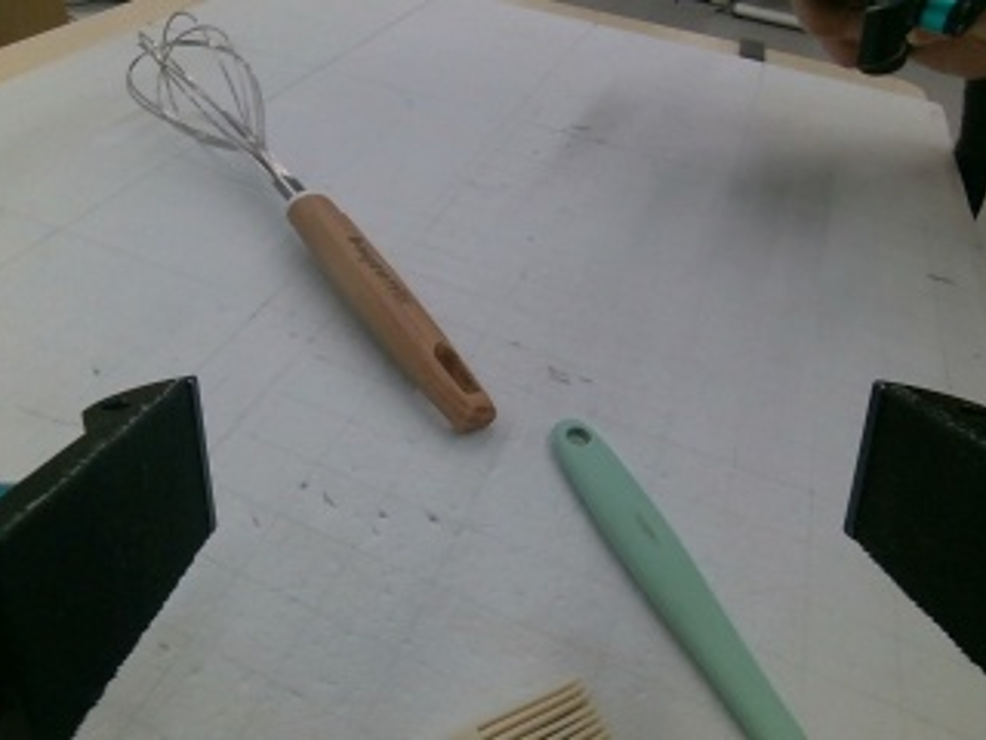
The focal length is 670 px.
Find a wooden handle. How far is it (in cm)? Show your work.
Pixel: (374, 288)
Edge pixels: (371, 327), (412, 294)
Apparent size = sqrt((412 - 371)**2 + (327 - 294)**2) = 53 px
Physical size ~ 1.8 cm
Distance from the camera = focal length * physical size / apparent size = 670 * 1.8 / 53 = 22.8 cm
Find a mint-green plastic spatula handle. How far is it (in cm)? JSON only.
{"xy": [642, 538], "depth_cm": 18.8}
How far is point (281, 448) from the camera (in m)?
0.21
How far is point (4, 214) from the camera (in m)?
0.28
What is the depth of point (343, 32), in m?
0.46
